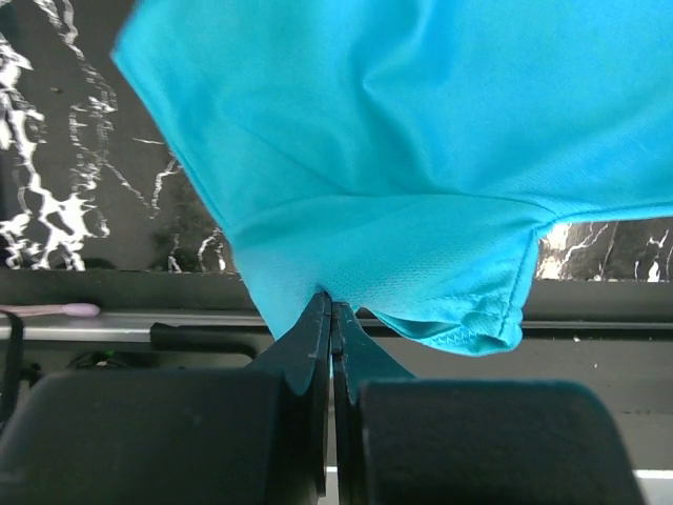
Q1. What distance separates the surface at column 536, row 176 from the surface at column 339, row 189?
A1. Roughly 0.098 m.

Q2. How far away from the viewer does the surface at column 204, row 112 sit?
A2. Roughly 0.207 m.

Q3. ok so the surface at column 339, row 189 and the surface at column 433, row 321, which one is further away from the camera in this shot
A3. The surface at column 339, row 189.

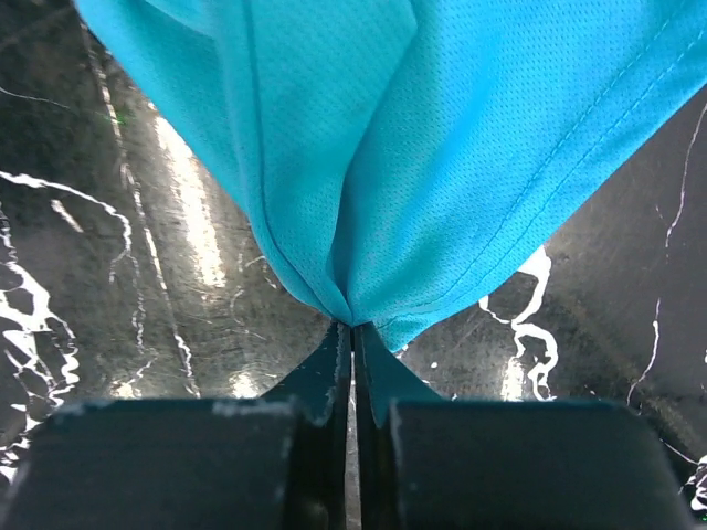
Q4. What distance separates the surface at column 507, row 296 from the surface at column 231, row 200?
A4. Roughly 0.099 m.

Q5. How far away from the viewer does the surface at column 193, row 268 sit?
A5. Roughly 0.140 m.

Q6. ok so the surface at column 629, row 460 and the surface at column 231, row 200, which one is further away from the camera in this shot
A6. The surface at column 231, row 200.

